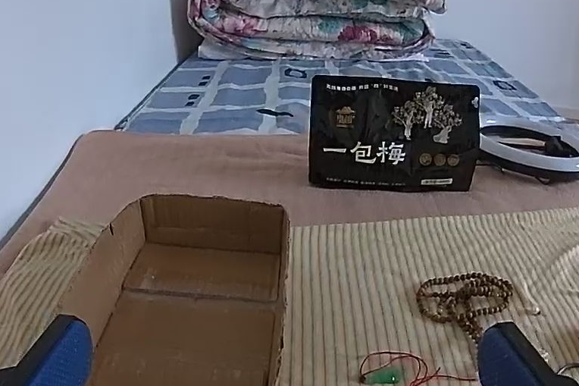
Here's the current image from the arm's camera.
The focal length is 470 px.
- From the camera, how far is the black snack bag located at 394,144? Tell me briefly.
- Maybe 24.1 inches.
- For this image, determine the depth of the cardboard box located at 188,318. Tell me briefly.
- That's 16.2 inches.
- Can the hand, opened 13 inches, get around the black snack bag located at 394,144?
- Yep
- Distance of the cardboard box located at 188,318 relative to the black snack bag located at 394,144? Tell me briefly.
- I'd say 14.1 inches.
